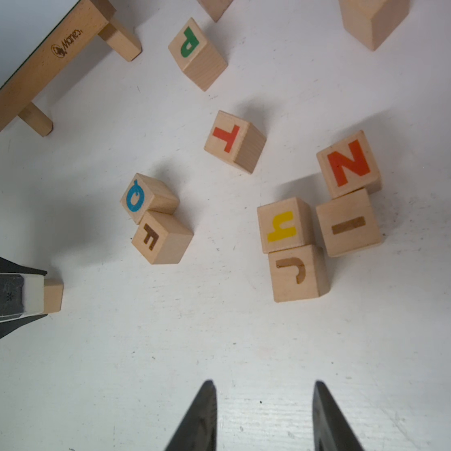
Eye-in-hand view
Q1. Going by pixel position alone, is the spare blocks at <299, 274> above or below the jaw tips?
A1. In the picture, the spare blocks at <299, 274> is above the jaw tips.

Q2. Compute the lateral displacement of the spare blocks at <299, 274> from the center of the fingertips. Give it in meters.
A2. Around 0.020 m to the right.

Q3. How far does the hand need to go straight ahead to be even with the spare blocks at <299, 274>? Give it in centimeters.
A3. Looks like 7.7 cm.

